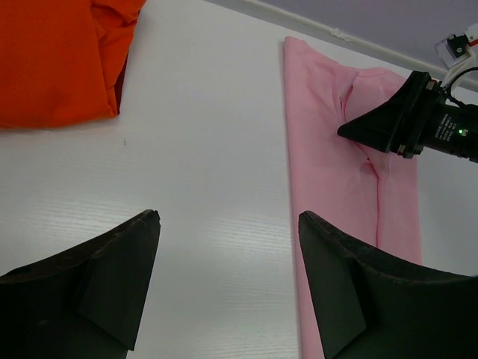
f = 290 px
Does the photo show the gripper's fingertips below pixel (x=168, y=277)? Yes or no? no
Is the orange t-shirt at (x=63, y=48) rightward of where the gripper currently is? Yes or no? no
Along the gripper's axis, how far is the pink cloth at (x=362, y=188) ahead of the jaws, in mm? 197
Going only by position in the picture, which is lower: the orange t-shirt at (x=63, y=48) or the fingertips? the fingertips
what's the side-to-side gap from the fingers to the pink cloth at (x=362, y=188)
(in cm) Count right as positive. +20
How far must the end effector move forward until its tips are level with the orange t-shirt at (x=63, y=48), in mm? 220
